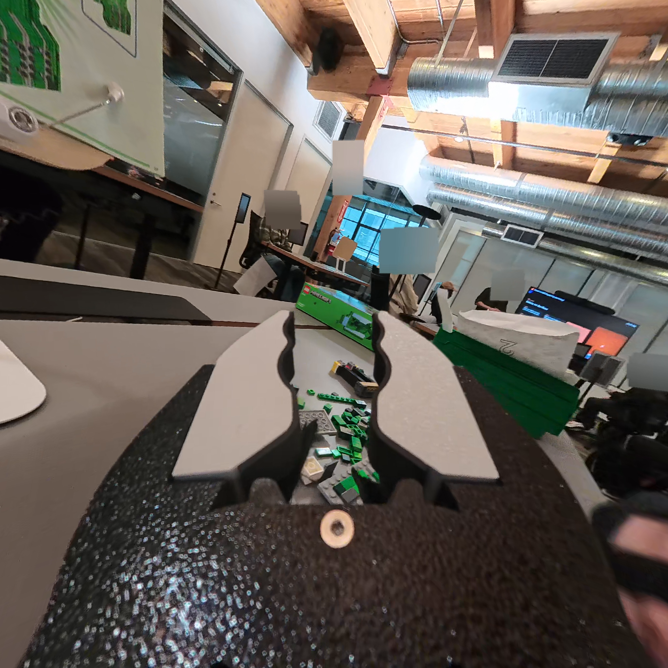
Where along the depth axis is the spot at pixel (492, 37), counting from the camera, in metres? Roughly is fine.
2.4 metres.
Need the farther of the spot at pixel (176, 332) and the spot at pixel (458, 509) from the camera.
The spot at pixel (176, 332).
Give the depth of the spot at pixel (617, 348) relative to the camera. Use metres. Roughly is fine.
4.7 metres.
how far is it the spot at pixel (458, 509) to the spot at pixel (492, 37)
Use metres. Roughly is fine.
3.7 metres.
Checking: how far is the spot at pixel (646, 438) from my camera right now, in metres? Roughly is fine.
2.6 metres.
I'm wondering how far the spot at pixel (646, 438) is from the spot at pixel (617, 348). Use metres. Roughly is fine.
2.9 metres.
How far from the camera would you say the spot at pixel (271, 71) is, in metres? Roughly is fine.
3.6 metres.
